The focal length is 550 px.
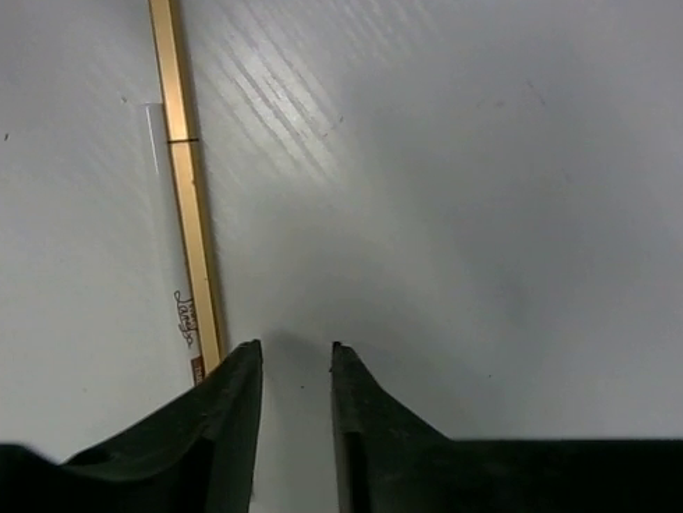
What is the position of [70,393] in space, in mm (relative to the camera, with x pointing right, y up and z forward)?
(-86, -43, 167)

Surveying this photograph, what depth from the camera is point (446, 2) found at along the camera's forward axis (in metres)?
0.14

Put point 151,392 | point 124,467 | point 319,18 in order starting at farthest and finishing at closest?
point 151,392 → point 319,18 → point 124,467

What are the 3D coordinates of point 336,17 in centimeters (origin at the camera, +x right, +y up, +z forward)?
(-0.1, 5.9, 13.8)

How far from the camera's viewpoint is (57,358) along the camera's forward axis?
164 millimetres

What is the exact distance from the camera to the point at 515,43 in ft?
0.45

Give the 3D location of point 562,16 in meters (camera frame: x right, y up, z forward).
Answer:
(0.053, 0.057, 0.135)

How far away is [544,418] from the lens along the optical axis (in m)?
0.16

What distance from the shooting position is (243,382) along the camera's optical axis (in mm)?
115

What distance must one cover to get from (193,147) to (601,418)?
0.456ft

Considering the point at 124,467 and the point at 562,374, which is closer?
the point at 124,467

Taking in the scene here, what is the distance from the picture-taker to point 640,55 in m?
0.14

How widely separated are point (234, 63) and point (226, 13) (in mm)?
12

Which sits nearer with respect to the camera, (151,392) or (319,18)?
(319,18)

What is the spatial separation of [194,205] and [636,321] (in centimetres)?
12.5

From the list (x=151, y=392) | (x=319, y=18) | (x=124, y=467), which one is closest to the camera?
(x=124, y=467)

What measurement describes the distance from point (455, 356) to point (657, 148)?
0.245 ft

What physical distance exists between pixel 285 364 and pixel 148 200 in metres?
0.06

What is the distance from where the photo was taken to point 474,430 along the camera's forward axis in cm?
16.2

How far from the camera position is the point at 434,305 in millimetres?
154

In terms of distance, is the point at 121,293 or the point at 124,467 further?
the point at 121,293

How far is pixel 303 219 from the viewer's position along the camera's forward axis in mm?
150

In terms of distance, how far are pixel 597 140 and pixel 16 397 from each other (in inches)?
7.35
